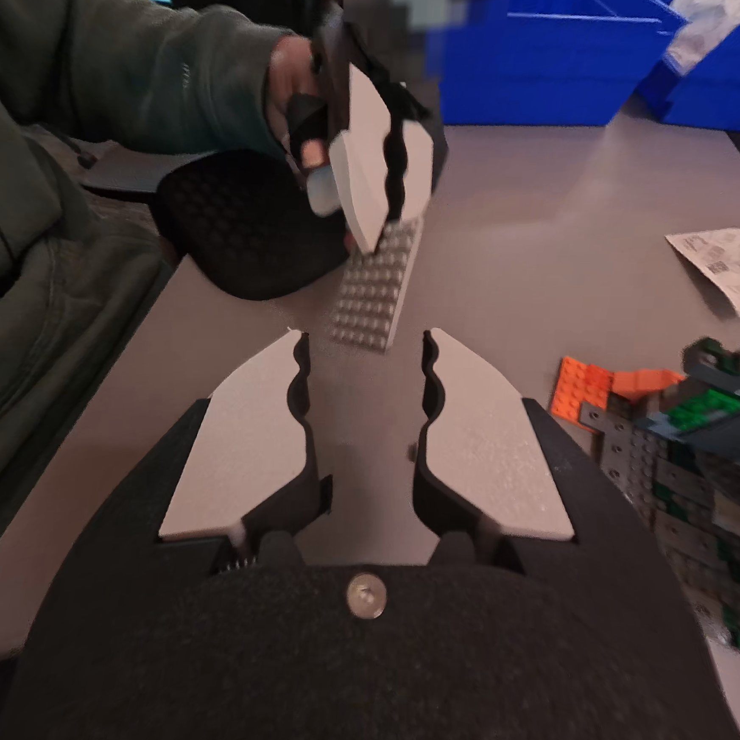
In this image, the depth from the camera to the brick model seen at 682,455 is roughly 21.5 cm.
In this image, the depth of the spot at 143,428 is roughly 20.3 cm.
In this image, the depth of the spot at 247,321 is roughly 24.5 cm.
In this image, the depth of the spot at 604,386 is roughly 23.5 cm.
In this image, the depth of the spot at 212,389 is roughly 21.9 cm.
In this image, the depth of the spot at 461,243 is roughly 30.2 cm.
